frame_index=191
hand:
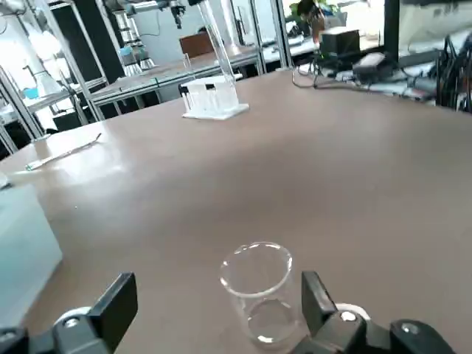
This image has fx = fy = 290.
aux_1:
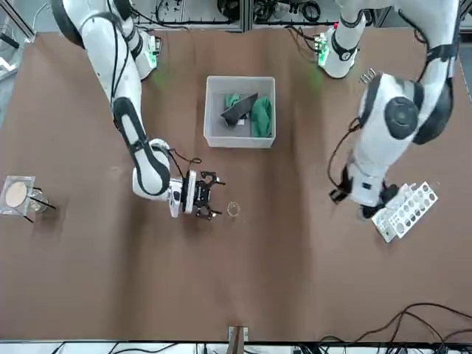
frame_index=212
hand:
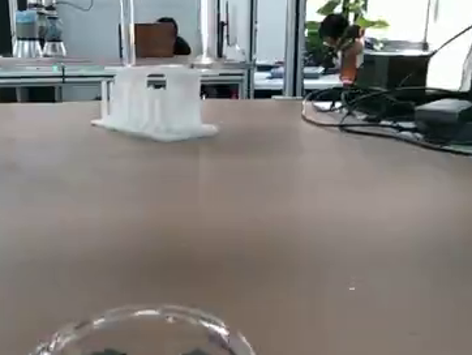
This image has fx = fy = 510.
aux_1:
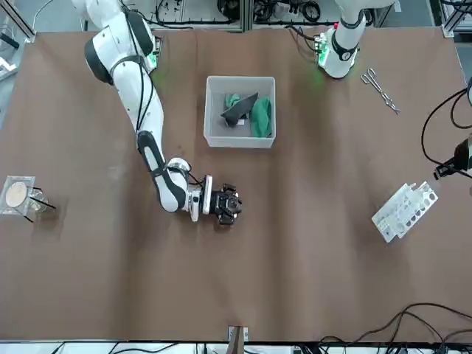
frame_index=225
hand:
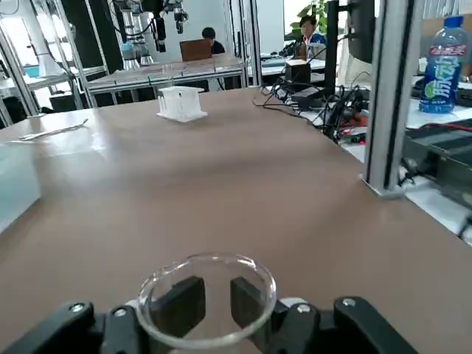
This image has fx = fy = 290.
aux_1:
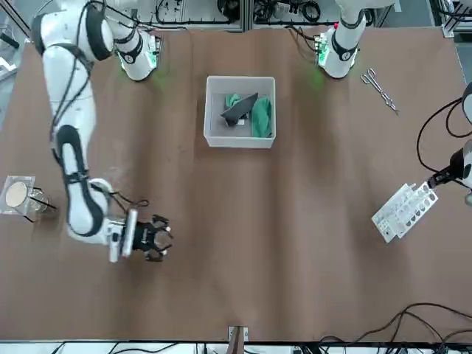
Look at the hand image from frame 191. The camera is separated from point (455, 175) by 13 inches.
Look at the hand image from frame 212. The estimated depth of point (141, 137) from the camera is 30 inches.
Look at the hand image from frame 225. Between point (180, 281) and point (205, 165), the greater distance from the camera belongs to point (205, 165).
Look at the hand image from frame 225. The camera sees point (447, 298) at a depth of 10 inches.
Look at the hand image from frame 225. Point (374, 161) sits 17 inches from the camera.
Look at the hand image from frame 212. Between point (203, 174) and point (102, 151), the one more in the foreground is point (203, 174).
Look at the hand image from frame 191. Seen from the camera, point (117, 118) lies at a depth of 49 inches.
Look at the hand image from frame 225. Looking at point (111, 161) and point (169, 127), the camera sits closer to point (111, 161).
